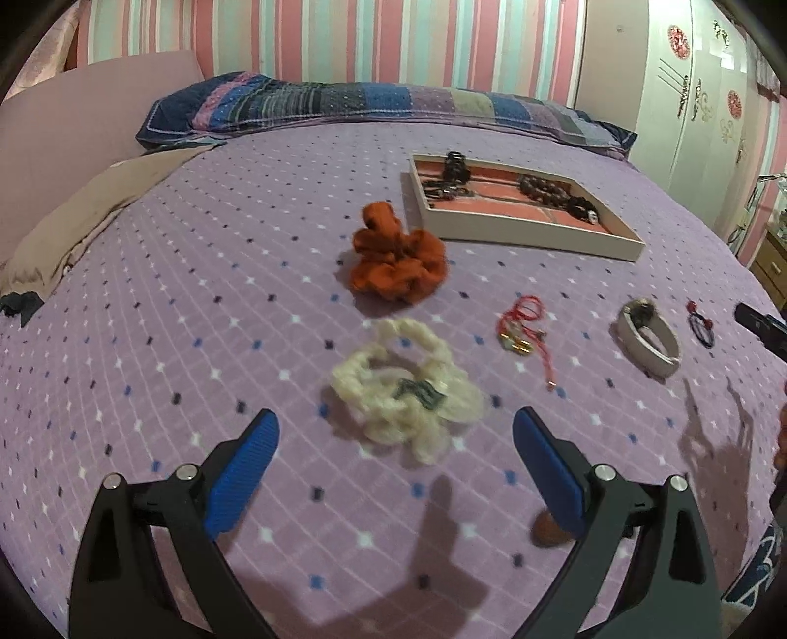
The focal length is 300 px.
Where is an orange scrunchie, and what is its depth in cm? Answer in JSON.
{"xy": [400, 265], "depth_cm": 22.2}
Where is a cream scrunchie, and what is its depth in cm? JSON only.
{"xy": [397, 418], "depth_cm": 15.0}
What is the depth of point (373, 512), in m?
0.134
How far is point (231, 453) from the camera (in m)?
0.079
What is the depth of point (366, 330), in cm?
22.2
